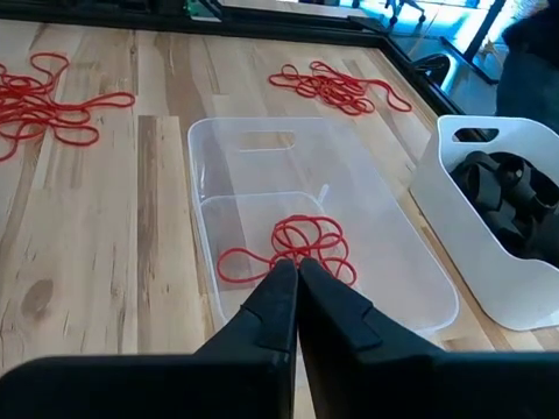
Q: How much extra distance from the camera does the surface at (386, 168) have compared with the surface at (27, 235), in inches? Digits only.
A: 6.1
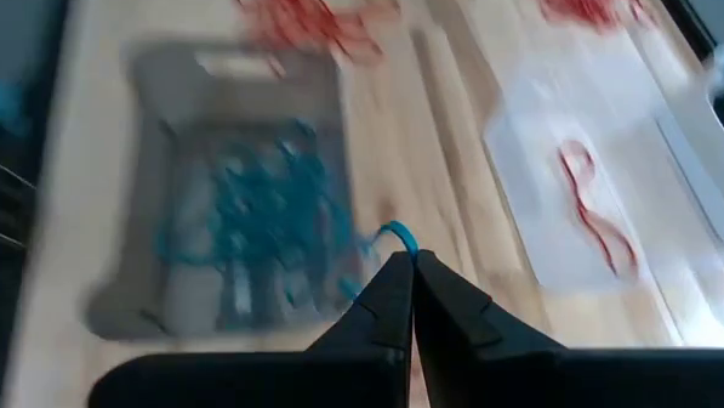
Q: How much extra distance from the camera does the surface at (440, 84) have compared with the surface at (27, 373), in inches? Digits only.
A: 6.2
